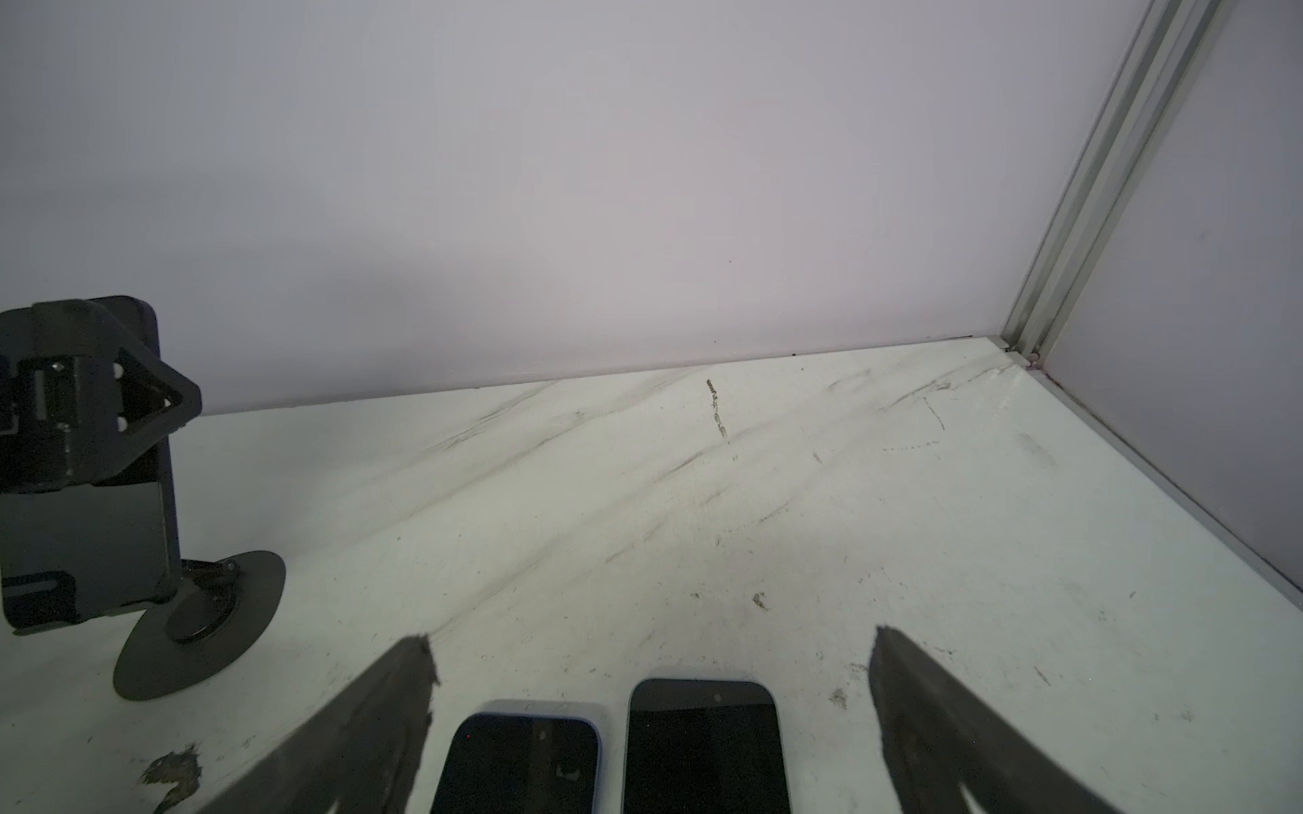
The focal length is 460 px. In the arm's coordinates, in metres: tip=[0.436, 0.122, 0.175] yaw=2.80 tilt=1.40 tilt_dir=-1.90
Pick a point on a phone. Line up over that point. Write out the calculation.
Phone: at (703, 758)
Spot straight below the gripper: below the picture
Offset right in the picture ≈ 0.016 m
Offset up in the picture ≈ 0.027 m
Picture right, in the arm's axes = (cos(yaw), sin(yaw)) = (cos(2.80), sin(2.80)) = (-0.942, 0.335)
Picture up, in the arm's axes = (-sin(yaw), cos(yaw)) = (-0.335, -0.942)
Move = offset right · picture right + offset up · picture up = 0.016 · (-0.942, 0.335) + 0.027 · (-0.335, -0.942) = (-0.024, -0.020) m
Goal = tip + move = (0.436, 0.122) + (-0.024, -0.020) = (0.412, 0.102) m
Length of the move = √((-0.024)² + (-0.020)²) = 0.031 m
Lined up to begin with (within 0.02 m)? 0.031 ≥ 0.02, so no
